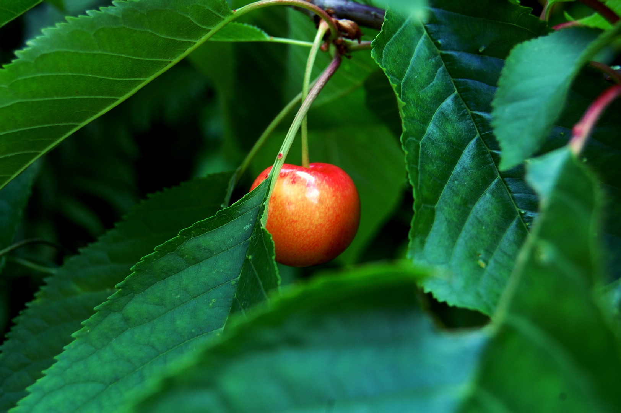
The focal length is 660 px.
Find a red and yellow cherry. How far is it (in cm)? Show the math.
Location: (311, 213)
Endpoints: (305, 265), (317, 162)
Span in the image = √((317 − 305)² + (265 − 162)²) = 104 px
True span ≈ 2.2 cm
Distance = focal length × true span / span in the image = 660 × 2.2 / 104 = 14.0 cm
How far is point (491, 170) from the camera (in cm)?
13.0
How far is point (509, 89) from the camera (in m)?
0.115
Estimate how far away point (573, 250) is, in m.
0.092
